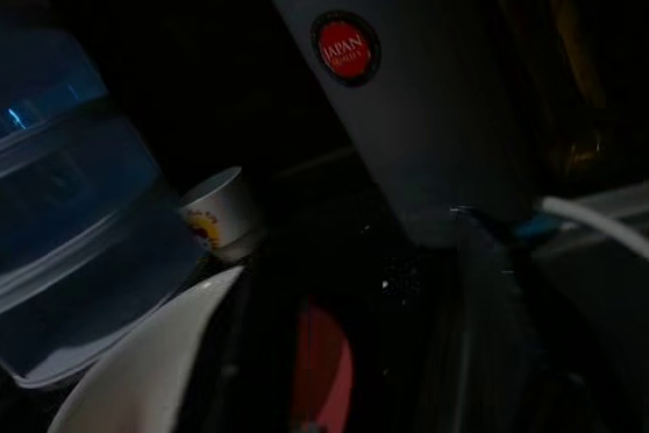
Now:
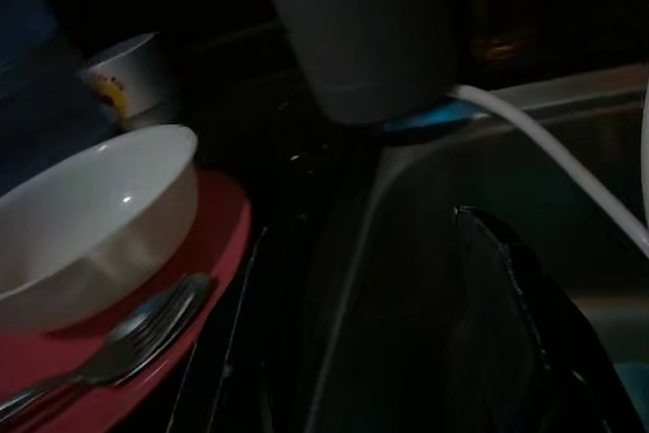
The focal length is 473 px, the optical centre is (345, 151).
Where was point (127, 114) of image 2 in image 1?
[220, 245]
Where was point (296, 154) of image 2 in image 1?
[385, 280]
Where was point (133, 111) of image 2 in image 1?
[225, 241]
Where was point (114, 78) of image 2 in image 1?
[208, 213]
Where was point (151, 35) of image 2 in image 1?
[238, 170]
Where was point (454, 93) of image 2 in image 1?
[537, 207]
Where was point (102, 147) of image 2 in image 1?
[206, 284]
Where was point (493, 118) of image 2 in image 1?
[584, 228]
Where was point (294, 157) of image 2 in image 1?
[385, 285]
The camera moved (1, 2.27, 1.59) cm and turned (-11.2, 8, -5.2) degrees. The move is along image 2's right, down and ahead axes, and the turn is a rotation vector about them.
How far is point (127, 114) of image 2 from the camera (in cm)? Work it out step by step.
In image 1: (220, 245)
Lens distortion: small
Corrected for the turn = (220, 245) rotated by (11.2, -8, 5.2) degrees = (145, 138)
Parallax in y = 138 - 114 = 24 px
Pixels from centre = 138 - 151 = -13 px
Depth = (focal length × move down - pixels from centre × move ahead) / parallax = (473 × 2.27 - (-13) × 1.59) / 24 = (1073.71 - (-20.67)) / 24 = 1094.38 / 24 = 45.6 cm
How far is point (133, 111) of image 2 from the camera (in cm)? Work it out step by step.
In image 1: (225, 241)
Lens distortion: small
Corrected for the turn = (225, 241) rotated by (11.2, -8, 5.2) degrees = (150, 135)
Parallax in y = 135 - 111 = 24 px
Pixels from centre = 135 - 151 = -16 px
Depth = (focal length × move down - pixels from centre × move ahead) / parallax = (473 × 2.27 - (-16) × 1.59) / 24 = (1073.71 - (-25.44)) / 24 = 1099.15 / 24 = 45.8 cm
